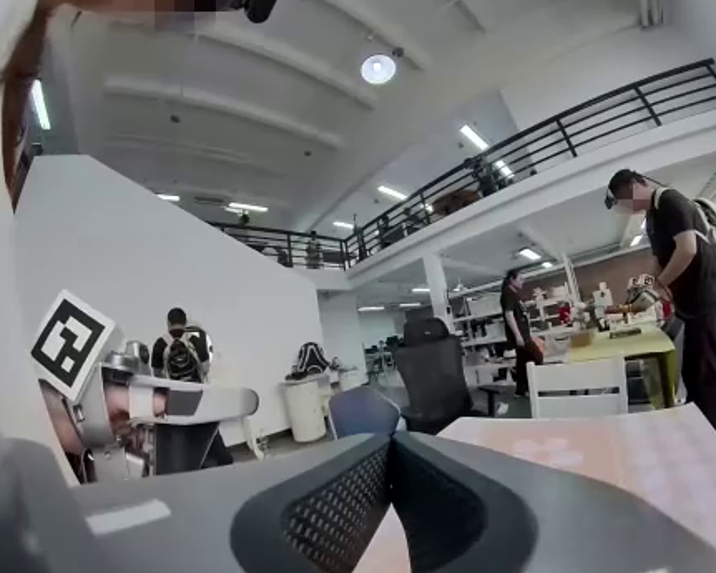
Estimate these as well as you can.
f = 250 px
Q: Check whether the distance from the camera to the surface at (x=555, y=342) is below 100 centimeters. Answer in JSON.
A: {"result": false}
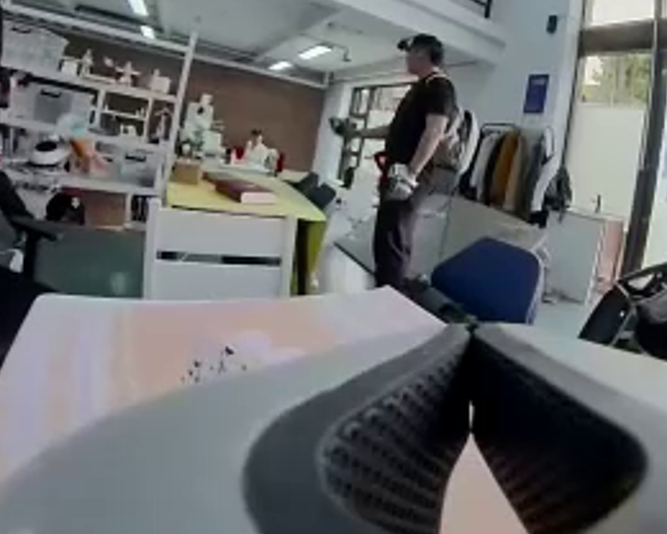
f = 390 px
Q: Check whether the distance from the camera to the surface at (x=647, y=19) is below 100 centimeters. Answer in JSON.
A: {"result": false}
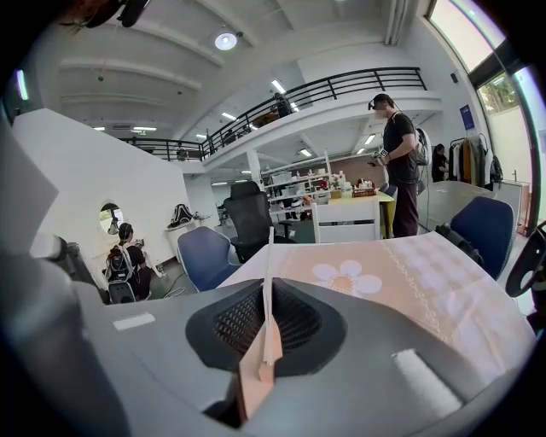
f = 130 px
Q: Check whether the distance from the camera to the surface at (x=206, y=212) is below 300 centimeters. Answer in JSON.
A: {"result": false}
